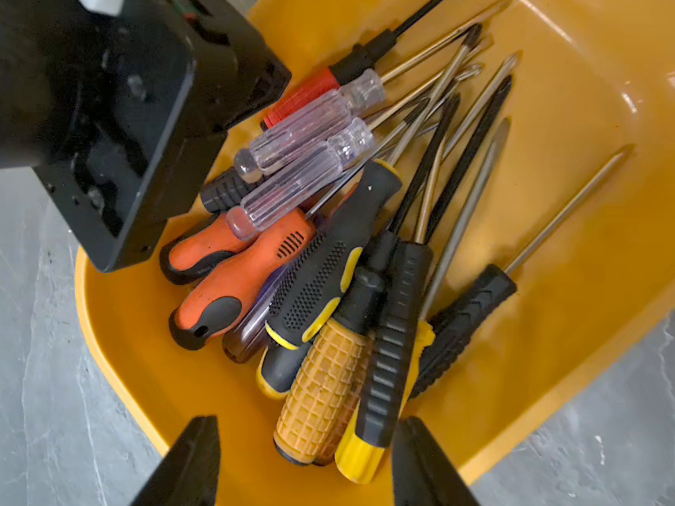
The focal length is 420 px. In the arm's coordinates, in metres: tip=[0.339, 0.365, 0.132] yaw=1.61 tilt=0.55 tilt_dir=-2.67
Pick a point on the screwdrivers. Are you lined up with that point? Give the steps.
Screwdrivers: pixel (341, 270)
Going straight down, the gripper lands at: (340, 337)
Error right in the image ≈ 0.001 m
Error up in the image ≈ 0.026 m
Image right, in the arm's axes = (cos(yaw), sin(yaw)) = (cos(1.61), sin(1.61)) = (-0.039, 0.999)
Image up, in the arm's axes = (-sin(yaw), cos(yaw)) = (-0.999, -0.039)
Move = error right * image right + error up * image up = 0.001 * (-0.039, 0.999) + 0.026 * (-0.999, -0.039) = (-0.026, 0.000) m
Target = tip + move = (0.339, 0.365) + (-0.026, 0.000) = (0.313, 0.365) m
Length of the move = sqrt((-0.026)^2 + 0.000^2) = 0.026 m
Lined up (within 0.02 m)? 0.026 >= 0.02, so no
